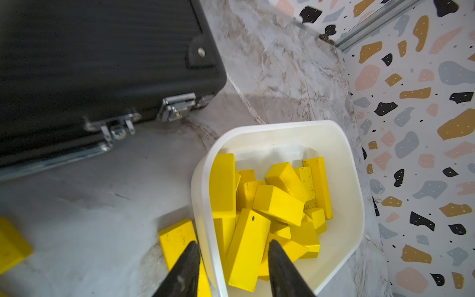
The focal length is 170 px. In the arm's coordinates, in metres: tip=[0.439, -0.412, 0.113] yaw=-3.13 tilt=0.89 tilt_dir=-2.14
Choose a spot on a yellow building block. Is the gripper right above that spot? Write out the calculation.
Yellow building block: pixel (241, 265)
Where the gripper would land: (213, 239)
Offset right in the picture ≈ 0.038 m
Offset up in the picture ≈ -0.026 m
Picture right, in the arm's axes = (cos(yaw), sin(yaw)) = (cos(-3.13), sin(-3.13)) = (-1.000, -0.012)
Picture up, in the arm's axes = (-sin(yaw), cos(yaw)) = (0.012, -1.000)
Move = offset right × picture right + offset up × picture up = 0.038 × (-1.000, -0.012) + (-0.026) × (0.012, -1.000) = (-0.038, 0.026) m
Target = tip + move = (0.439, -0.412) + (-0.038, 0.026) = (0.401, -0.386) m
Distance to move = √((-0.038)² + 0.026²) = 0.046 m
Lined up (within 0.02 m)? 0.046 ≥ 0.02, so no
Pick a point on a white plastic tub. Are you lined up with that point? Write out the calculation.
White plastic tub: pixel (263, 152)
Where the gripper would land: (213, 239)
Offset right in the picture ≈ 0.105 m
Offset up in the picture ≈ 0.086 m
Picture right, in the arm's axes = (cos(yaw), sin(yaw)) = (cos(-3.13), sin(-3.13)) = (-1.000, -0.012)
Picture up, in the arm's axes = (-sin(yaw), cos(yaw)) = (0.012, -1.000)
Move = offset right × picture right + offset up × picture up = 0.105 × (-1.000, -0.012) + 0.086 × (0.012, -1.000) = (-0.104, -0.087) m
Target = tip + move = (0.439, -0.412) + (-0.104, -0.087) = (0.335, -0.499) m
Distance to move = √((-0.104)² + (-0.087)²) = 0.136 m
Lined up (within 0.02 m)? 0.136 ≥ 0.02, so no
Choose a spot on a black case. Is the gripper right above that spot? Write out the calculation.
Black case: pixel (94, 60)
Where the gripper would land: (213, 239)
Offset right in the picture ≈ -0.080 m
Offset up in the picture ≈ 0.102 m
Picture right, in the arm's axes = (cos(yaw), sin(yaw)) = (cos(-3.13), sin(-3.13)) = (-1.000, -0.012)
Picture up, in the arm's axes = (-sin(yaw), cos(yaw)) = (0.012, -1.000)
Move = offset right × picture right + offset up × picture up = -0.080 × (-1.000, -0.012) + 0.102 × (0.012, -1.000) = (0.081, -0.101) m
Target = tip + move = (0.439, -0.412) + (0.081, -0.101) = (0.520, -0.513) m
Distance to move = √(0.081² + (-0.101)²) = 0.129 m
Lined up (within 0.02 m)? 0.129 ≥ 0.02, so no
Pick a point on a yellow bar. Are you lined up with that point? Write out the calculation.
Yellow bar: pixel (315, 163)
Where the gripper would land: (213, 239)
Offset right in the picture ≈ 0.195 m
Offset up in the picture ≈ 0.076 m
Picture right, in the arm's axes = (cos(yaw), sin(yaw)) = (cos(-3.13), sin(-3.13)) = (-1.000, -0.012)
Picture up, in the arm's axes = (-sin(yaw), cos(yaw)) = (0.012, -1.000)
Move = offset right × picture right + offset up × picture up = 0.195 × (-1.000, -0.012) + 0.076 × (0.012, -1.000) = (-0.194, -0.078) m
Target = tip + move = (0.439, -0.412) + (-0.194, -0.078) = (0.245, -0.490) m
Distance to move = √((-0.194)² + (-0.078)²) = 0.209 m
Lined up (within 0.02 m)? 0.209 ≥ 0.02, so no
